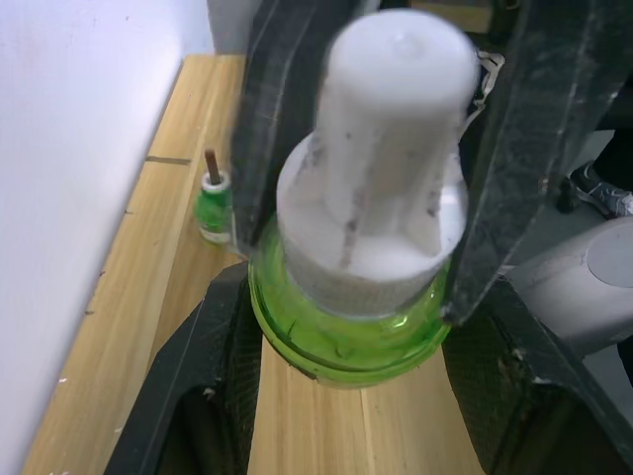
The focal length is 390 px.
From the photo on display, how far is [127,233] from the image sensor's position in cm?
33.9

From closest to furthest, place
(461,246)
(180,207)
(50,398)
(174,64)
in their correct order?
(461,246)
(50,398)
(180,207)
(174,64)

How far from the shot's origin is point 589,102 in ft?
0.19

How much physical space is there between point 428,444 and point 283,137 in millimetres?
249

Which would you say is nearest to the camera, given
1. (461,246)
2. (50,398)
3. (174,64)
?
(461,246)

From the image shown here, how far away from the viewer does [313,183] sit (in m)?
0.06

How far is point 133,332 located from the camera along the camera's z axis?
286mm

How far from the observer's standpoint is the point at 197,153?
407 mm

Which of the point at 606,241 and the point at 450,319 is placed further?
the point at 606,241

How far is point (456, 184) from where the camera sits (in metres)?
0.06

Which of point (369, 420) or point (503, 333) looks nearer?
point (503, 333)

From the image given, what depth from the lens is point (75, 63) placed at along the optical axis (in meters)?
0.30

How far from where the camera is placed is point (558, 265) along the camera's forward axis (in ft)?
0.96

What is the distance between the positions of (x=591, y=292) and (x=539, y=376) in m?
0.26

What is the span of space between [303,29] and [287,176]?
1.03 inches

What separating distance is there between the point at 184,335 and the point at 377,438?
8.90 inches

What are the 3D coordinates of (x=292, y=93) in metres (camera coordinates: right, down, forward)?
(-0.004, -0.023, 0.064)

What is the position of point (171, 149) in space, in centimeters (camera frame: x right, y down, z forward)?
(-15.1, -9.0, 40.8)

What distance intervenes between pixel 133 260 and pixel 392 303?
0.31 m

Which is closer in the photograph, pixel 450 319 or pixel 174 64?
pixel 450 319

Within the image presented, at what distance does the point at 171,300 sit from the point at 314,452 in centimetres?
15.2

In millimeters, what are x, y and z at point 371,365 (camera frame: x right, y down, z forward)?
(10, 23, 68)

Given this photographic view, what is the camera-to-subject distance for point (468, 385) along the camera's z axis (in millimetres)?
72
